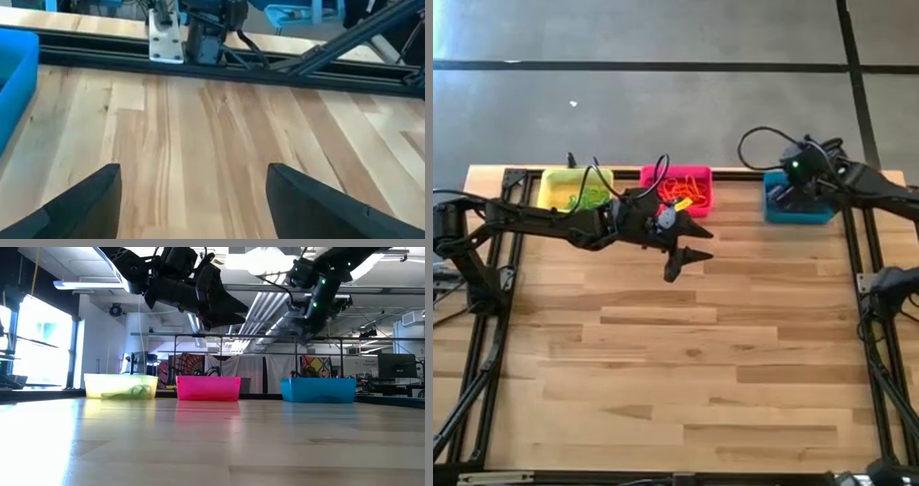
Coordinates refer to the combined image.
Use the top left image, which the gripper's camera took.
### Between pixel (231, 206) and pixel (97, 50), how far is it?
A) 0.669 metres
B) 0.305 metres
B)

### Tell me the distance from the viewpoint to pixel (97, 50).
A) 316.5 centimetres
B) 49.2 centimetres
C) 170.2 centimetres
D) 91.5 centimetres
B)

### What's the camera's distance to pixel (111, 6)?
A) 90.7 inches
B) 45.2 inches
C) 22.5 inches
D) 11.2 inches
A)

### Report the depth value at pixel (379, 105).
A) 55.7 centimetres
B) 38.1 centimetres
A)

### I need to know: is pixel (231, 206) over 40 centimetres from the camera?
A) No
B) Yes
A)

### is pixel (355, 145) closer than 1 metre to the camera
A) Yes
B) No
A)

